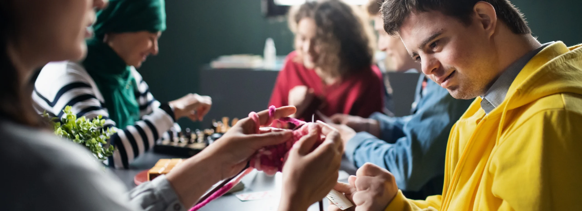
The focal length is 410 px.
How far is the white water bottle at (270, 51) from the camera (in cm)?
363.3
